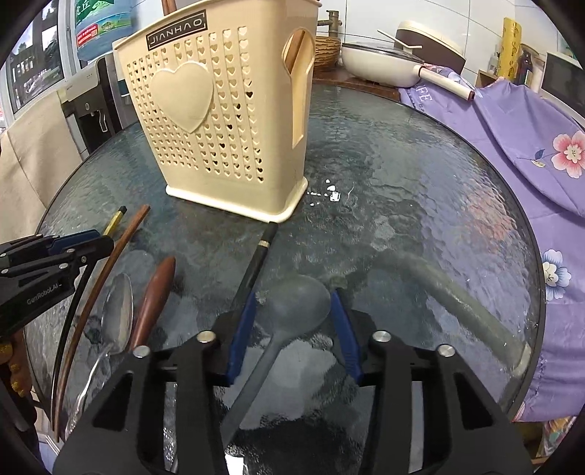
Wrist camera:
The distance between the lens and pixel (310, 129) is 289 mm.
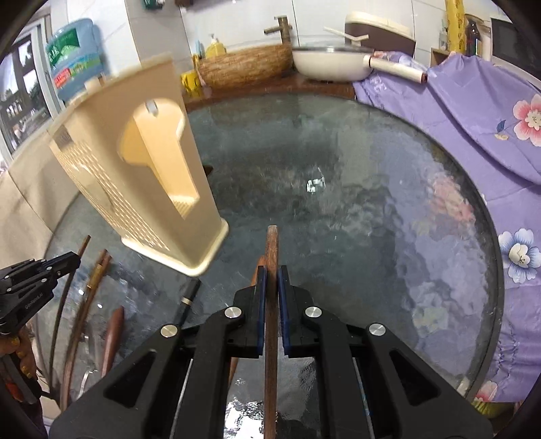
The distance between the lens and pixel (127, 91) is 69 mm.
